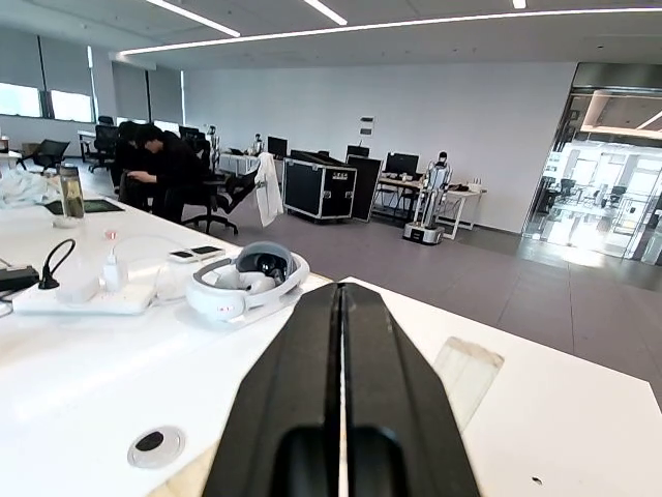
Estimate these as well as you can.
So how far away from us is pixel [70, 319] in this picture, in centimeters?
57.9 centimeters
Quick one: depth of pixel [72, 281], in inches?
23.2 inches
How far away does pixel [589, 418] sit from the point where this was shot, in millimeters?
485 millimeters
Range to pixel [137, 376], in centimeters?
46.2 centimeters
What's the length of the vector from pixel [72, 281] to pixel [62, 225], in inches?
24.3 inches
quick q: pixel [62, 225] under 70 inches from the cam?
yes
